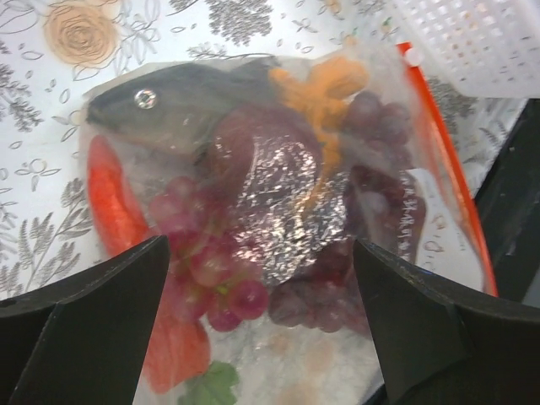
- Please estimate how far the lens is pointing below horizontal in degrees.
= 68
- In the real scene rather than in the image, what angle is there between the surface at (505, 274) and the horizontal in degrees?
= 0
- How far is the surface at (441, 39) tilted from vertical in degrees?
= 19
